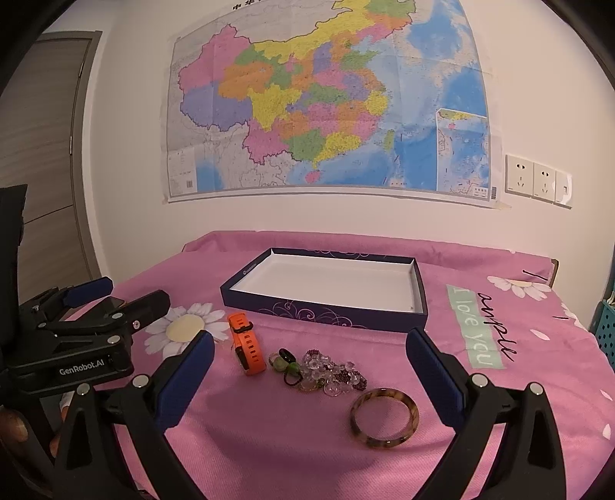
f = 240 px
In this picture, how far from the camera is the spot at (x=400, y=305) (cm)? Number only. 33.1
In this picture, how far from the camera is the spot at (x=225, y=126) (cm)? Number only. 52.1
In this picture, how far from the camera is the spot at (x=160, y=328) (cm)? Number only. 29.1
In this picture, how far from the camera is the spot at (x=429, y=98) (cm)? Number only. 36.0
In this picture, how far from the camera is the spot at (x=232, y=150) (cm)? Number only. 54.2
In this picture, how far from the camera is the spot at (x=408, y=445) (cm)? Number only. 13.8
